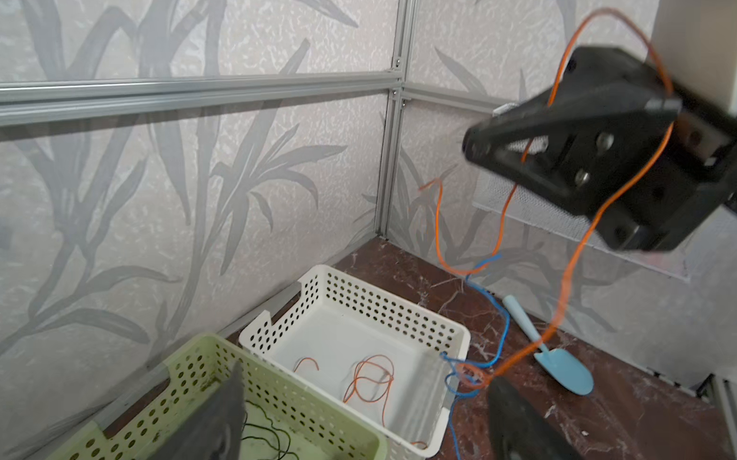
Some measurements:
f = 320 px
What's the distance from my viewpoint to pixel (657, 457)?
A) 850 mm
B) 470 mm
-> B)
Would you say pixel (36, 147) is behind pixel (314, 123), depth-wise, from the camera's view?
A) Yes
B) No
-> B)
distance camera pixel (316, 120)
A) 1146 mm
B) 329 mm
C) 614 mm
-> C)
please estimate depth for pixel (539, 290)
A) 744 mm
B) 383 mm
-> A)
